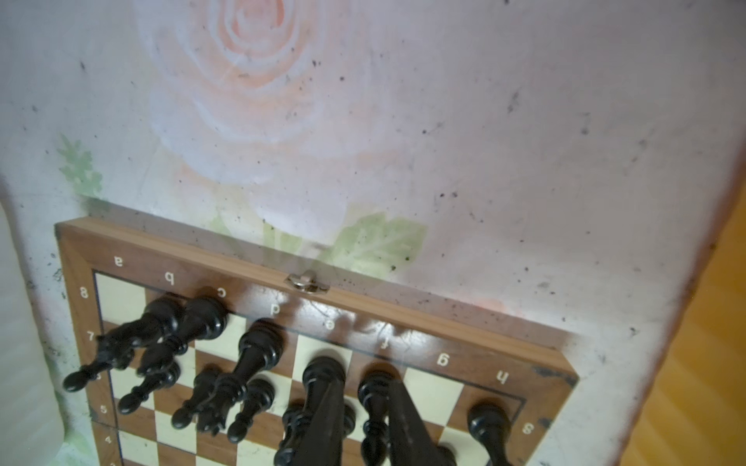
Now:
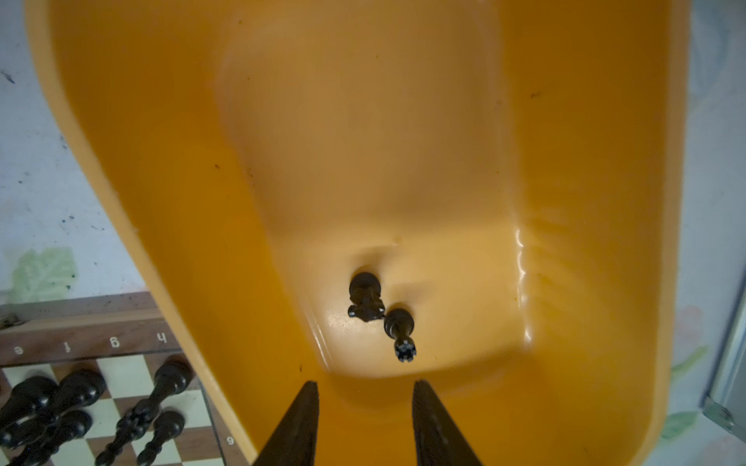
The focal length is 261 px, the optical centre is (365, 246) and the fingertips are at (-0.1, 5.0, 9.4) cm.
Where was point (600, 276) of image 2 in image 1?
out of view
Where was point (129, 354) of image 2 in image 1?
[448, 377]
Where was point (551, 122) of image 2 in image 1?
out of view
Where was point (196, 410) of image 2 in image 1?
[473, 457]
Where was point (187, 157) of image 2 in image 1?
out of view
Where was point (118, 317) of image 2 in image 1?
[462, 333]
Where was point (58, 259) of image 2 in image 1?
[403, 235]
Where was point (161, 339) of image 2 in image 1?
[500, 378]
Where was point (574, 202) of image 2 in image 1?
out of view
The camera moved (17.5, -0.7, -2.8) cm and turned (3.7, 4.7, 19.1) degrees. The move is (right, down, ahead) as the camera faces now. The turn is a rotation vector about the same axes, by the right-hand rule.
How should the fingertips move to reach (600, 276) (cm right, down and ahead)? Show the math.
Same point in image 1: out of view, so can't triangulate
Estimated depth ≈ 11.0 cm
Right of the camera = (x - centre x) * depth / focal length = (600 - 365) * 11.0 / 261 = 9.9 cm
Down from the camera = (y - centre y) * depth / focal length = (276 - 246) * 11.0 / 261 = 1.3 cm
Offset = (right, down, depth) - fingertips = (9.9, 1.3, 11.0) - (-0.1, 5.0, 9.4) = (10.0, -3.7, 1.6) cm
If I closed now, would that point be between the fingertips? no
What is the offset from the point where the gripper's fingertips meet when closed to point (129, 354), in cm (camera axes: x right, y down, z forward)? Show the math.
Same point in image 1: (448, 377)
Lens distortion: small
Without the rotation = (448, 377) rotated by (-3.7, -4.7, -19.1) degrees = (468, 363)
Shift in x = 468 - 129 = 339 px
Pixels from centre = 468 - 365 = 103 px
Depth = (focal length * move right - pixels from centre * move ahead) / shift = (261 * 17.5 - 103 * (-2.8)) / 339 = (4567.5 - (-288.4)) / 339 = 4855.9 / 339 = 14.3 cm
Right of the camera ≈ -13.0 cm
Down from the camera ≈ 5.5 cm
Offset = (right, down, depth) - fingertips = (-13.0, 5.5, 14.3) - (-0.1, 5.0, 9.4) = (-12.9, 0.5, 4.9) cm
If I closed now, would that point be between the fingertips? no
